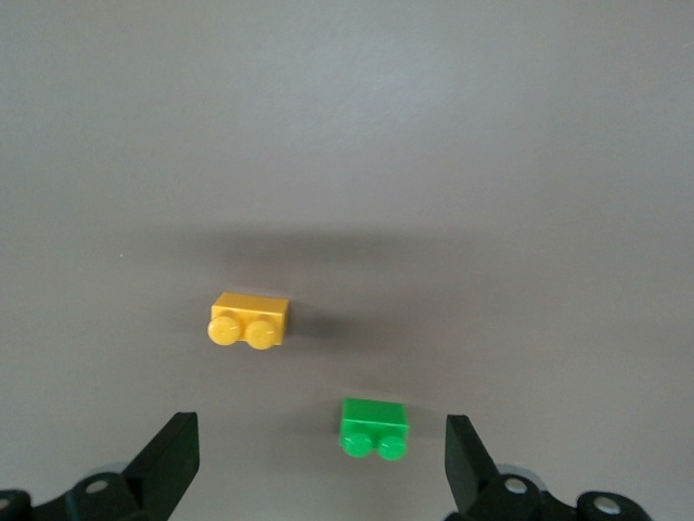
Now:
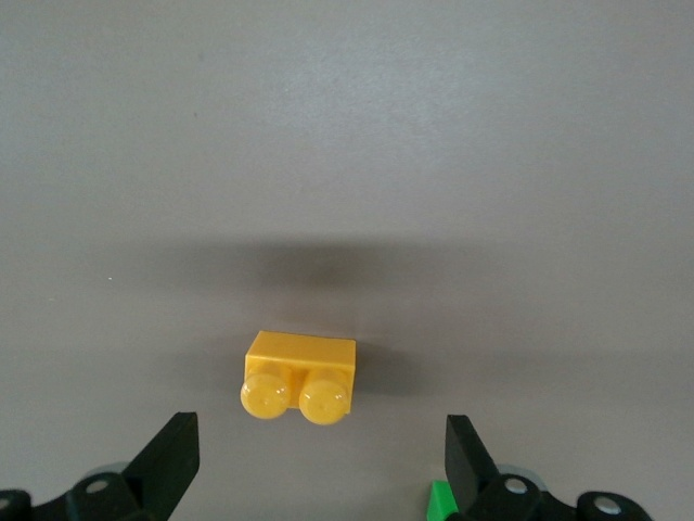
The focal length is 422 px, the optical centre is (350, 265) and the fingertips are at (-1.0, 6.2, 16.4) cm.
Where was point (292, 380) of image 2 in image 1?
[242, 322]
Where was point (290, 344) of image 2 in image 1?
[243, 300]
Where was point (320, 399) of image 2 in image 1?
[257, 334]
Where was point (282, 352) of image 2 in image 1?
[237, 305]
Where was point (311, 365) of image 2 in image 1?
[255, 313]
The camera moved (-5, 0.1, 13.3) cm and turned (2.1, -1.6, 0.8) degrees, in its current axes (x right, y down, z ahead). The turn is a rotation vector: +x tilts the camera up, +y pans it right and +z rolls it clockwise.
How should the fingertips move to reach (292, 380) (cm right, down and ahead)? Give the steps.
In image 1: (242, 322)
Lens distortion: small
With the camera's turn undone = (242, 322) rotated by (-2.1, 1.6, -0.8) degrees = (255, 339)
Shift in y = 339 - 380 = -41 px
Pixels from centre = 339 - 265 = 74 px
Depth = (focal length · move down - pixels from centre · move ahead) / shift = (422 · 0.1 - 74 · 13.3) / (-41) = (42.2 - 984.2) / (-41) = -942 / (-41) = 23.0 cm
Right of the camera = (x - centre x) · depth / focal length = (292 - 350) · 23.0 / 422 = -3.2 cm
Down from the camera = (y - centre y) · depth / focal length = (380 - 265) · 23.0 / 422 = 6.3 cm
From the fingertips = (right, down, depth) - fingertips = (-3.2, 6.3, 23.0) - (-1.0, 6.2, 16.4) = (-2.2, 0.1, 6.6) cm
If I closed now, would that point be between the fingertips? no
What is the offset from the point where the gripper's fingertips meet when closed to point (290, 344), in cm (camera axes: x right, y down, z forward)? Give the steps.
In image 1: (243, 300)
Lens distortion: small
With the camera's turn undone = (243, 300) rotated by (-2.1, 1.6, -0.8) degrees = (256, 317)
Shift in x = 256 - 290 = -34 px
Pixels from centre = 256 - 350 = -94 px
Depth = (focal length · move right - pixels from centre · move ahead) / shift = (422 · (-5) - (-94) · 13.3) / (-34) = (-2110 - (-1250.2)) / (-34) = -859.8 / (-34) = 25.3 cm
Right of the camera = (x - centre x) · depth / focal length = (290 - 350) · 25.3 / 422 = -3.6 cm
Down from the camera = (y - centre y) · depth / focal length = (344 - 265) · 25.3 / 422 = 4.7 cm
From the fingertips = (right, down, depth) - fingertips = (-3.6, 4.7, 25.3) - (-1.0, 6.2, 16.4) = (-2.6, -1.5, 8.9) cm
If I closed now, would that point be between the fingertips? no
